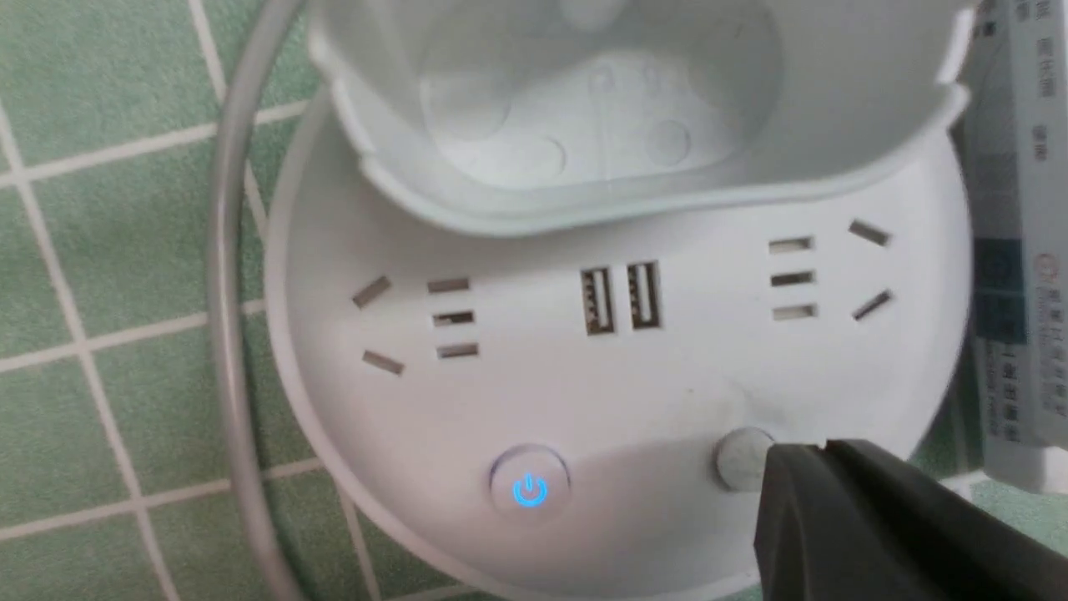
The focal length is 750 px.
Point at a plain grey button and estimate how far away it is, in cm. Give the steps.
Position in the image: (738, 457)
Edge pixels: (730, 490), (750, 427)
Apparent size = √((750 - 730)² + (490 - 427)²) = 66 px
Physical size ≈ 1.3 cm
Depth = focal length × physical size / apparent size = 750 × 1.3 / 66 = 14.8 cm
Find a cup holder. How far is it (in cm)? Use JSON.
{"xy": [583, 108], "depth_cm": 13.8}
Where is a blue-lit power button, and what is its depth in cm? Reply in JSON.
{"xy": [528, 488], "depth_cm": 14.6}
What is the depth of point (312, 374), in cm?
14.6
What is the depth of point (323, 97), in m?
0.138
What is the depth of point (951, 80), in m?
0.084
